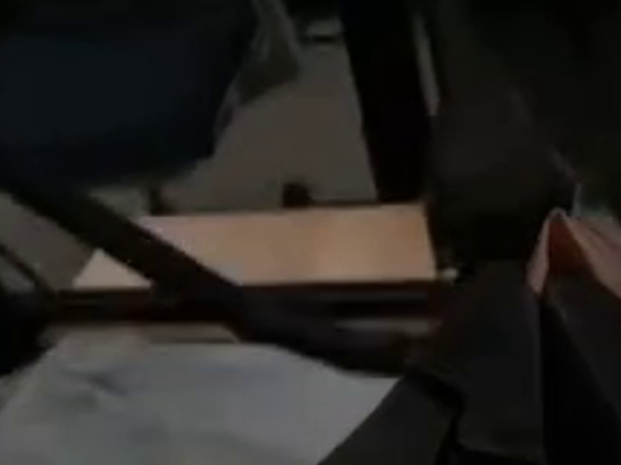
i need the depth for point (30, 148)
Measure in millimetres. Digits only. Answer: 1386
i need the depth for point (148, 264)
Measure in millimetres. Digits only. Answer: 621
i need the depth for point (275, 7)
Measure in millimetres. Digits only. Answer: 1547
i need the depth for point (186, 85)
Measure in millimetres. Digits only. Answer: 1423
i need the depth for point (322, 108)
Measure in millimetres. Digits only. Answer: 2377
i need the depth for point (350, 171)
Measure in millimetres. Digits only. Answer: 2109
